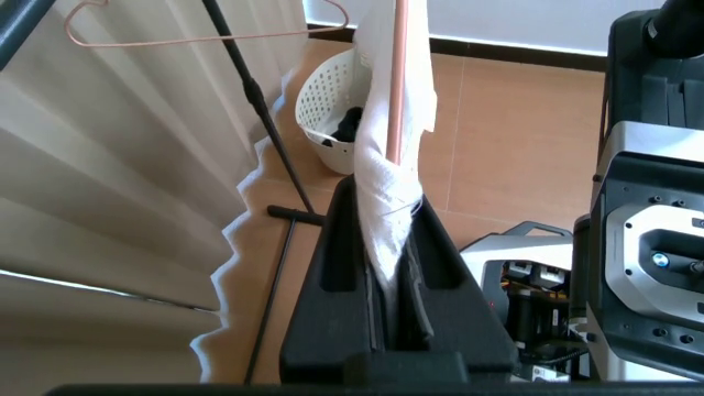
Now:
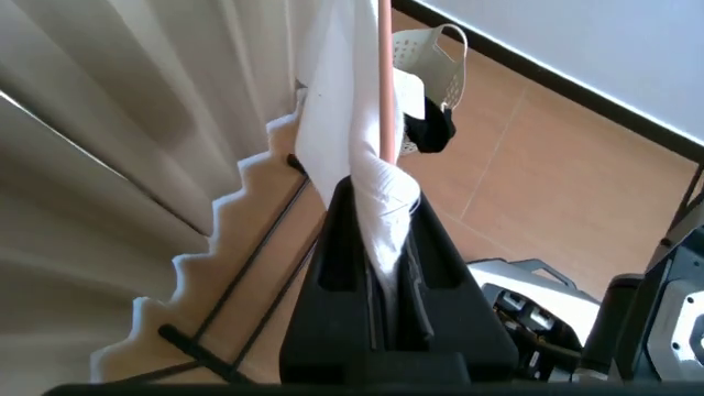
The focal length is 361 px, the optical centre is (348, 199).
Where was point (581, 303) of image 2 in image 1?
hidden
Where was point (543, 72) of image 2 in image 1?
[473, 46]
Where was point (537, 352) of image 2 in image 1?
[556, 310]
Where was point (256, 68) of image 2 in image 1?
[206, 142]
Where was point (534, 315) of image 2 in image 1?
[543, 274]
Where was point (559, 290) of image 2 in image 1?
[558, 243]
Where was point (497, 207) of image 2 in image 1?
[476, 184]
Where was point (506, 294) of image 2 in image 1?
[511, 264]
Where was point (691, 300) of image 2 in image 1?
[629, 225]
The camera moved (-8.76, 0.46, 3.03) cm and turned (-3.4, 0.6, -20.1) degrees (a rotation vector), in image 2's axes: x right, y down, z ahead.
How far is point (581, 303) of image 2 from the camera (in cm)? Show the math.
In image 1: hidden, so can't triangulate
Depth by eye ≈ 105.3 cm
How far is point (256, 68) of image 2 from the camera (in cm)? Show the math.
In image 1: (206, 142)
Lens distortion: small
With the camera's turn undone = (206, 142) rotated by (3.4, -0.6, 20.1) degrees = (232, 73)
Disparity in x = 232 - 256 = -24 px
Pixels from centre = 232 - 348 = -116 px
Depth = (focal length · move right - pixels from centre · move ahead) / disparity = (361 · (-8.76) - (-116) · 3.03) / (-24) = (-3162.36 - (-351.48)) / (-24) = -2810.88 / (-24) = 117.1 cm
